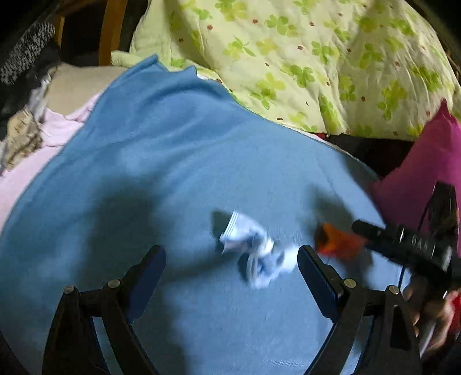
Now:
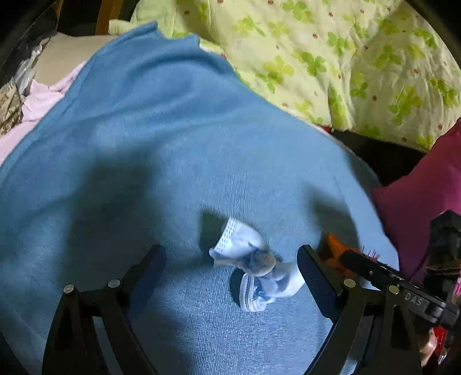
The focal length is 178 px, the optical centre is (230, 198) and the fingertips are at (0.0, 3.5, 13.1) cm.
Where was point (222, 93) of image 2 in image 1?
[222, 115]
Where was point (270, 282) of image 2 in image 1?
[270, 260]
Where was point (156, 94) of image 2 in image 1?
[166, 121]
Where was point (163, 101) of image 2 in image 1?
[173, 127]
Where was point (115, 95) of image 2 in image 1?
[131, 123]
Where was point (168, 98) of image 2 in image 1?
[177, 124]
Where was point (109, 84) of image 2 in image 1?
[124, 113]
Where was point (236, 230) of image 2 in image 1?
[239, 220]
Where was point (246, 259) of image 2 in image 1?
[249, 242]
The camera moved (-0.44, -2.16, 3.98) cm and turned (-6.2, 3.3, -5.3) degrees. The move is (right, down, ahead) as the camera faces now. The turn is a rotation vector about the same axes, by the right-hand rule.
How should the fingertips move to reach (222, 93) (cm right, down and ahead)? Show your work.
In image 1: (222, 115)
Lens distortion: too large to triangulate
Depth by eye ≈ 27.1 cm
Right of the camera ≈ -1.4 cm
Down from the camera ≈ -18.4 cm
From the fingertips = (right, down, depth) − fingertips = (-1.4, -18.4, 27.1) − (0.0, 3.5, 13.1) = (-1.4, -21.9, 14.0) cm
Between the fingers? no
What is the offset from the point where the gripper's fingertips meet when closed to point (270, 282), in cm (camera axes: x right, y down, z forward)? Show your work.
In image 1: (270, 260)
Lens distortion: too large to triangulate
Depth by eye ≈ 11.1 cm
Right of the camera ≈ 2.8 cm
Down from the camera ≈ 5.8 cm
From the fingertips = (right, down, depth) − fingertips = (2.8, 5.8, 11.1) − (0.0, 3.5, 13.1) = (2.8, 2.3, -2.0) cm
Between the fingers? maybe
